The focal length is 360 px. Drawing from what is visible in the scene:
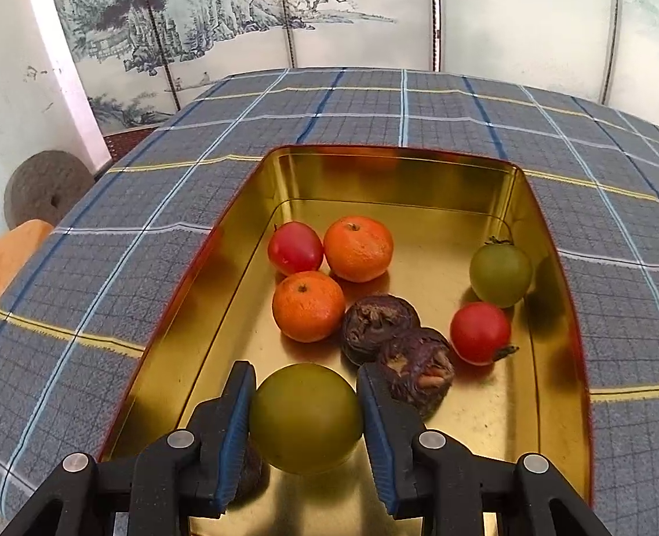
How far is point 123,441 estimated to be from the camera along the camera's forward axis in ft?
0.367

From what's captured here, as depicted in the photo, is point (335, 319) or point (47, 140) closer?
point (335, 319)

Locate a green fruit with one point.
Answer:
[305, 417]

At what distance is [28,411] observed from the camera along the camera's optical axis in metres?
0.154

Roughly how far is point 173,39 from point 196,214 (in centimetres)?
115.3

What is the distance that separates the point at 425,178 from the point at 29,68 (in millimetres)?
1676

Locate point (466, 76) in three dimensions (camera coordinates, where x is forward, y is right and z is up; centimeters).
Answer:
(51.4, 23.7, 32.4)

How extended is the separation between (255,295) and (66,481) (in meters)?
0.168

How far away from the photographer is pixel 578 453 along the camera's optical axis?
0.094 m

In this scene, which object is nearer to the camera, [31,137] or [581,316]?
[581,316]

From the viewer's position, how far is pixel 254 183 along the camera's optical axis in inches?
8.57

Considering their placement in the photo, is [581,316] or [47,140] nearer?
[581,316]

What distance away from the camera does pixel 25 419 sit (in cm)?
15.0

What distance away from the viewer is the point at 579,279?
200mm

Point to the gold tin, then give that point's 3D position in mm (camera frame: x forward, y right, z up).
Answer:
(557, 349), at (136, 105, -36)

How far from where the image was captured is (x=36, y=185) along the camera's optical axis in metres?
1.034

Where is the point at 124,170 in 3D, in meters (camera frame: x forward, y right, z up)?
(0.358, -0.238, 0.117)

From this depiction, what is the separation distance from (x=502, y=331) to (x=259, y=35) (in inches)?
46.24

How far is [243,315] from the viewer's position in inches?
7.97
